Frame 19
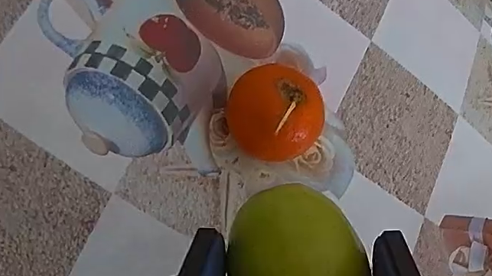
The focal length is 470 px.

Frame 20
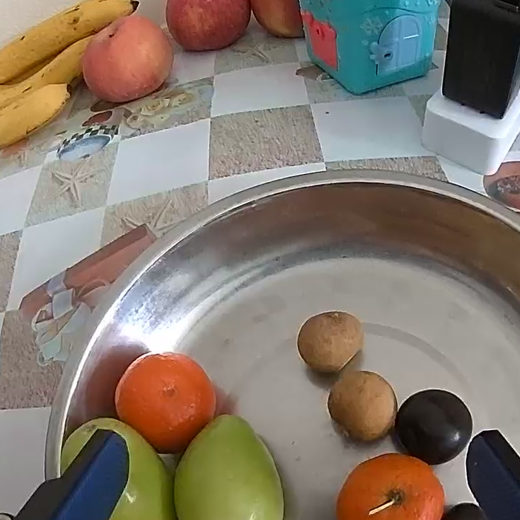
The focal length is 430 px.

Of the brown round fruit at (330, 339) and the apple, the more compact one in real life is the brown round fruit.
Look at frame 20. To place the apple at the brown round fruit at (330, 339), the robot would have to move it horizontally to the right in the image.
